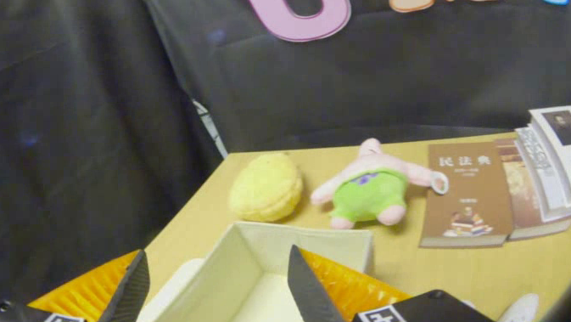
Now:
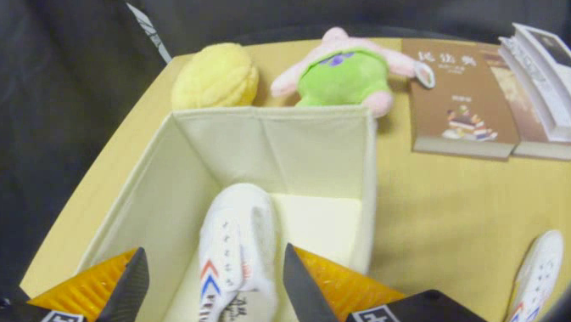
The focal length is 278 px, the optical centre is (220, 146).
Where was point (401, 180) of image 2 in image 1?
[405, 270]
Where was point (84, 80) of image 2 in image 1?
[151, 165]
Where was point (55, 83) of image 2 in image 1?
[125, 166]
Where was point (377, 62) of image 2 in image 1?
[396, 179]
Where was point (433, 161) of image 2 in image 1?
[435, 253]
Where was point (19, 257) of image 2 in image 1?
hidden
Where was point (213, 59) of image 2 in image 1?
[266, 169]
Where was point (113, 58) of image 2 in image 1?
[177, 148]
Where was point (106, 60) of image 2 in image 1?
[171, 150]
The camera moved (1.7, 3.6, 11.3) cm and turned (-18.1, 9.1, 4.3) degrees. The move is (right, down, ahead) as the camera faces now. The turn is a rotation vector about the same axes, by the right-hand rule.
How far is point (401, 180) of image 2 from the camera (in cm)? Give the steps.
Same point in image 1: (405, 270)
Lens distortion: too large to triangulate
Depth ~ 29.3 cm
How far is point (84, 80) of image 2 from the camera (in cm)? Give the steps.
Same point in image 1: (151, 165)
Lens distortion: too large to triangulate
Depth ~ 67.3 cm
